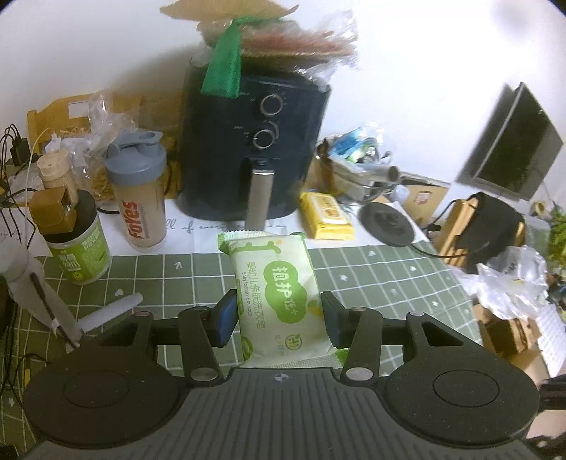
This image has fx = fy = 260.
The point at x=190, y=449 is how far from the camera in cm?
The point at x=190, y=449 has a depth from the camera of 3.6 cm.
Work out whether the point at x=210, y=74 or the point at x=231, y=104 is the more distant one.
Of the point at x=210, y=74 and the point at x=231, y=104, the more distant from the viewpoint is the point at x=231, y=104.
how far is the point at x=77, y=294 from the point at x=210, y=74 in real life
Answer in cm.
Going straight from the point at x=210, y=74 to the point at x=77, y=294 covers 36.7 cm.
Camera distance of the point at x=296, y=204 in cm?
In this image, the depth of the point at x=296, y=204 is roughly 54.2 cm.
